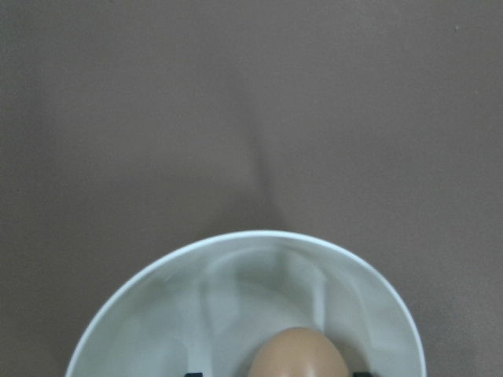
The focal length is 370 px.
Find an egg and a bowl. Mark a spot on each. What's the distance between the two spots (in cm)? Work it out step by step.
Egg: at (299, 351), depth ≈ 14.3 cm
Bowl: at (198, 312), depth ≈ 16.3 cm
Offset across the image ≈ 4.3 cm
Depth offset = 16.3 - 14.3 = 2.0 cm
Total distance = √(offset across the image² + depth offset²) = √(4.3² + 2.0²) = 4.7 cm
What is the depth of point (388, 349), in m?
0.161
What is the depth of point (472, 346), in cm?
17.6
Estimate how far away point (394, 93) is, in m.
0.172
